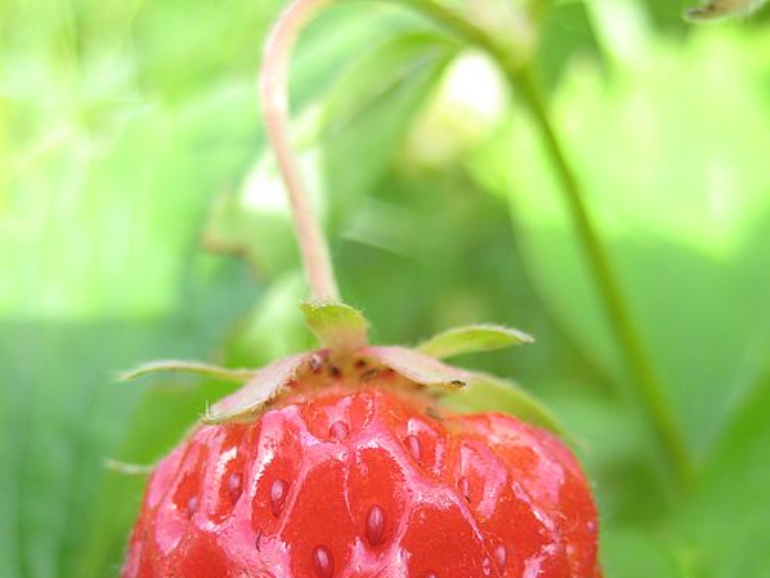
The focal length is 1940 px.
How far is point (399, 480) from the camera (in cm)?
5.9
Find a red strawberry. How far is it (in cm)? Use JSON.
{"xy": [365, 577], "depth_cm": 5.8}
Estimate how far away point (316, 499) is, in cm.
5.8
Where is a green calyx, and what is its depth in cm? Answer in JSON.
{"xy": [370, 368], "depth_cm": 6.3}
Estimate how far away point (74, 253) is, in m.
0.086
